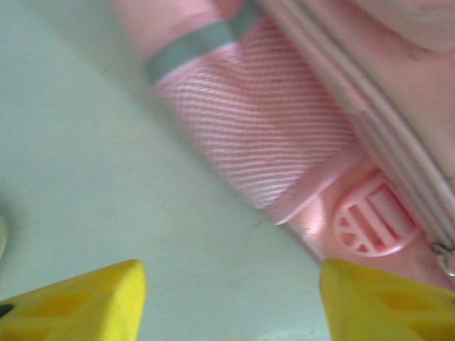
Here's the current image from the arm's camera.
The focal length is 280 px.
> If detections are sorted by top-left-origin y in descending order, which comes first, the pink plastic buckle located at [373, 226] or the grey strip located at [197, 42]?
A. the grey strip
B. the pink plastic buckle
B
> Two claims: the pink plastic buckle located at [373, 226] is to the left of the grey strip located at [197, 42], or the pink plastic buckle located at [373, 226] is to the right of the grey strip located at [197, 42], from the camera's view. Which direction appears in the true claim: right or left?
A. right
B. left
A
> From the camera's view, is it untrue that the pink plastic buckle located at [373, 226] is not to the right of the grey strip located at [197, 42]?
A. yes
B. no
A
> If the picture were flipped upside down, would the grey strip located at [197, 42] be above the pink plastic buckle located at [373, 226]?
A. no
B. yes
A
